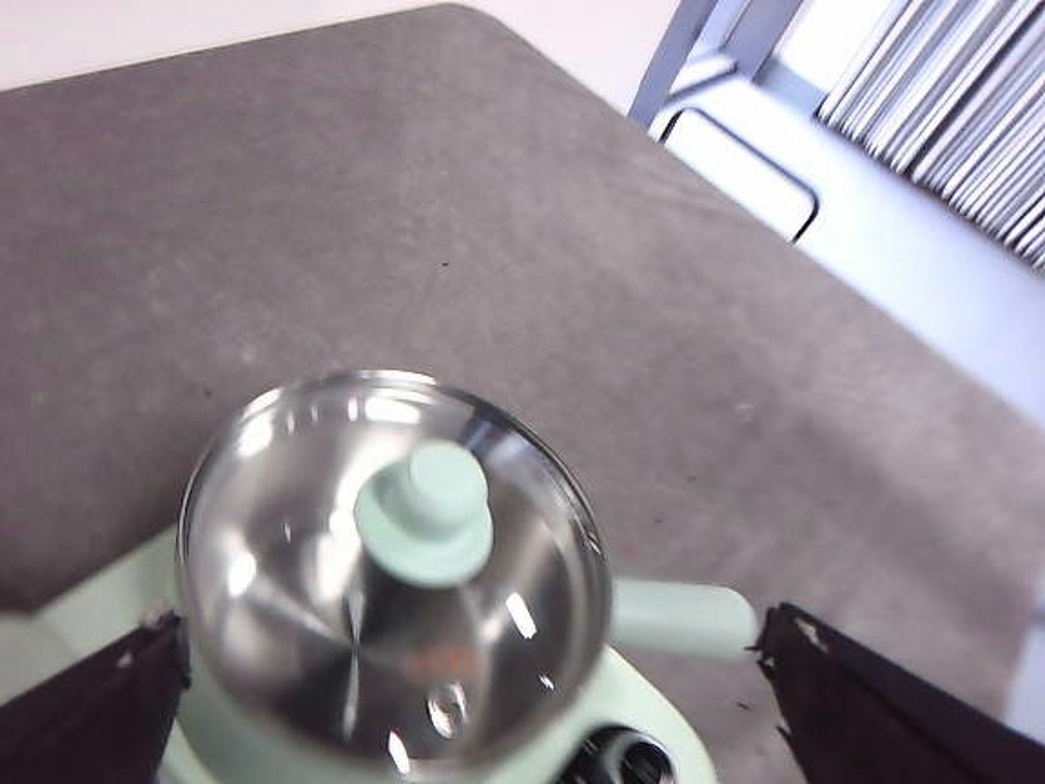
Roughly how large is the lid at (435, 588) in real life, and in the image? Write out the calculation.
Real span ≈ 15.4 cm
Endpoints: (193, 480), (594, 660)
Span in the image = sqrt((594 - 193)^2 + (660 - 480)^2) = 440 px
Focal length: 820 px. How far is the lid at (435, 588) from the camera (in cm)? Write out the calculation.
Depth = focal length * real span / span in the image = 820 * 15.4 / 440 = 28.7 cm
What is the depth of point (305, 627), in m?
0.264
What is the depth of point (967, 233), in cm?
301.2
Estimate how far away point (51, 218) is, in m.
0.526
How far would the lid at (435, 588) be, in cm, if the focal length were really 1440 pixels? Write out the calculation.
Depth = focal length * real span / span in the image = 1440 * 15.4 / 440 = 50.4 cm
